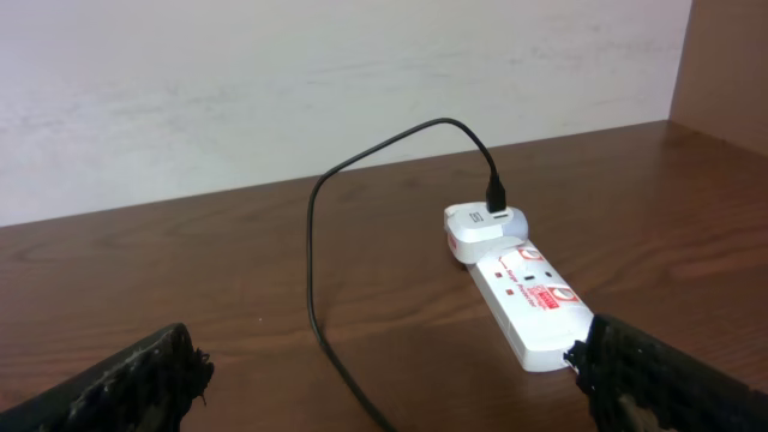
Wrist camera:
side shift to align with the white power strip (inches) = right: 5
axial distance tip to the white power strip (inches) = 6
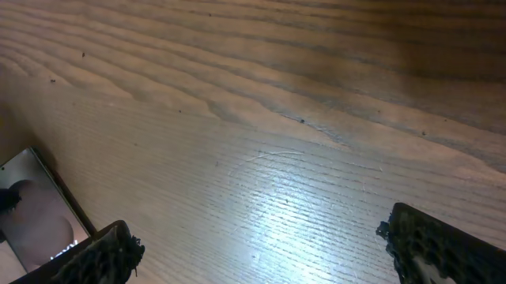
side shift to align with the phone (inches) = left: 9
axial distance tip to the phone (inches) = 6
